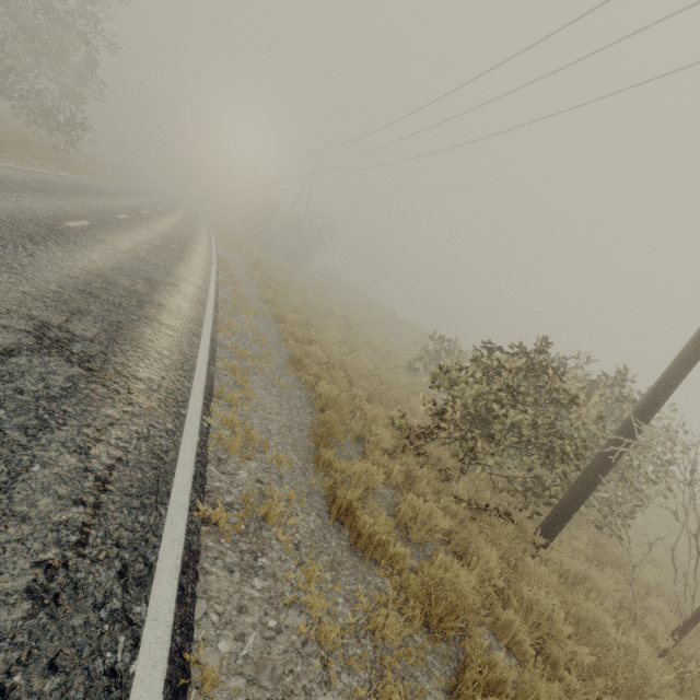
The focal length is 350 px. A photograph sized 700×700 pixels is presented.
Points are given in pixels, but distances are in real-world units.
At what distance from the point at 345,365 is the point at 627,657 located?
7.31 meters

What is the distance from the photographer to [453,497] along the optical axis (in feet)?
20.6

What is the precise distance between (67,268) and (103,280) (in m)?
0.55

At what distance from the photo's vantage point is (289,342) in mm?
9773

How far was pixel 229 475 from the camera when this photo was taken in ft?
12.6

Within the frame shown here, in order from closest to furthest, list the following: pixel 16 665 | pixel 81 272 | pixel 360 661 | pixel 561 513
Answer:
pixel 16 665 → pixel 360 661 → pixel 561 513 → pixel 81 272

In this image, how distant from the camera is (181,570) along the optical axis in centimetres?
254

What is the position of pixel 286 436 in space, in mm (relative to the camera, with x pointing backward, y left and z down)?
(-5285, 966, 1313)

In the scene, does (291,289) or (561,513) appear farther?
(291,289)

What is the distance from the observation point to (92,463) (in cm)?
291

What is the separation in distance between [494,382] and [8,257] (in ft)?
27.2

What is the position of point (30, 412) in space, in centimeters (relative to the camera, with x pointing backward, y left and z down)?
(-302, 276, 54)

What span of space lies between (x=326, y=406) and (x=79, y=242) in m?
6.74

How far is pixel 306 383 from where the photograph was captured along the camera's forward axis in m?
7.68

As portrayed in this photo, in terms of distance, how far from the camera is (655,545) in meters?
9.66

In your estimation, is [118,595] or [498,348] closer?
[118,595]

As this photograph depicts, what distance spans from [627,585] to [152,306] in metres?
9.45

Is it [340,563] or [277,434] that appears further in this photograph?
[277,434]

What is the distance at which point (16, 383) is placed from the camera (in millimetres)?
3236

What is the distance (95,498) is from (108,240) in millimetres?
9068

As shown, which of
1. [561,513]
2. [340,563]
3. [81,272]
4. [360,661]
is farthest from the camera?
[81,272]

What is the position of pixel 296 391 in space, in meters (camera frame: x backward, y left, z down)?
(-7.15, 1.08, 0.84)

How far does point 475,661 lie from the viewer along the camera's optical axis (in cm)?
295
